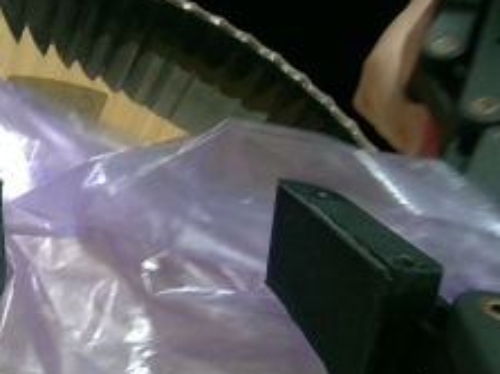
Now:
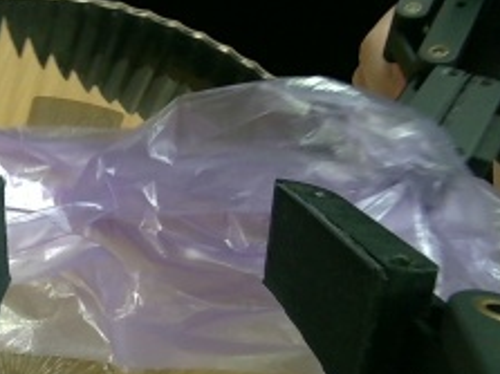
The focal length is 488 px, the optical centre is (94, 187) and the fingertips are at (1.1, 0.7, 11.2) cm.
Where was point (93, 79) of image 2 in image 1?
[73, 55]
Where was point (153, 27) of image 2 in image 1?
out of view
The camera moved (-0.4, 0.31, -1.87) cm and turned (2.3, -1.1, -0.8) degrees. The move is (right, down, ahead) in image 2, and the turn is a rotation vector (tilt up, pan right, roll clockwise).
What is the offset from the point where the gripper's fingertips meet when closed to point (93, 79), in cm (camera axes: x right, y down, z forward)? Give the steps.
Same point in image 1: (73, 55)
Lens distortion: small
Corrected for the turn = (73, 55) rotated by (-2.3, 1.1, 0.8) degrees = (84, 76)
Parallax in x = 84 - 93 = -9 px, too small to triangulate
Depth ~ 23.3 cm
Right of the camera = (x - centre x) * depth / focal length = (93 - 94) * 23.3 / 488 = 0.0 cm
Down from the camera = (y - centre y) * depth / focal length = (79 - 187) * 23.3 / 488 = -5.2 cm
Offset = (right, down, depth) - fingertips = (0.0, -5.2, 23.3) - (1.1, 0.7, 11.2) = (-1.1, -5.9, 12.1) cm
Between the fingers? no
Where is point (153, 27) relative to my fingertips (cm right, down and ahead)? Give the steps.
Same point in image 1: out of view, so can't triangulate
Depth ~ 21.8 cm
Right of the camera = (x - centre x) * depth / focal length = (153 - 94) * 21.8 / 488 = 2.6 cm
Down from the camera = (y - centre y) * depth / focal length = (27 - 187) * 21.8 / 488 = -7.1 cm
Offset = (right, down, depth) - fingertips = (2.6, -7.1, 21.8) - (1.1, 0.7, 11.2) = (1.5, -7.8, 10.6) cm
Between the fingers? no
